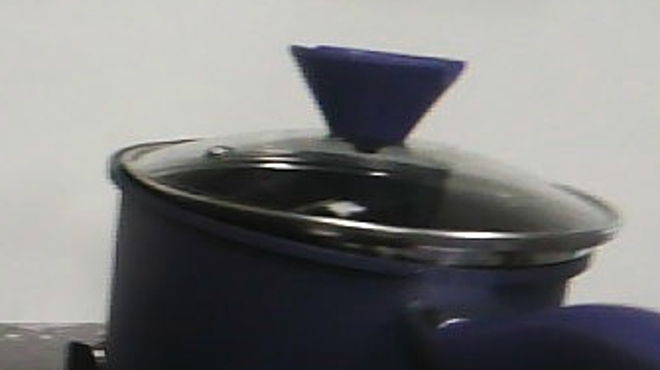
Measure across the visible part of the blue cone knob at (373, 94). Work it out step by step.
Actual size ≈ 3.4 cm
Edges: (368, 151), (378, 51)
Size in the image = sqrt((378 - 368)^2 + (151 - 51)^2) = 100 px
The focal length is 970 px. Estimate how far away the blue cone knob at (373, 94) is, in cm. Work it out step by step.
Distance = focal length * actual size / size in the image = 970 * 3.4 / 100 = 33.0 cm
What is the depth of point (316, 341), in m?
0.29
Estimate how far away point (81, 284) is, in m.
0.59
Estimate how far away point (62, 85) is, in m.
0.55
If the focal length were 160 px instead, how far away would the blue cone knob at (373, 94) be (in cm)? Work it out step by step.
Distance = focal length * actual size / size in the image = 160 * 3.4 / 100 = 5.4 cm
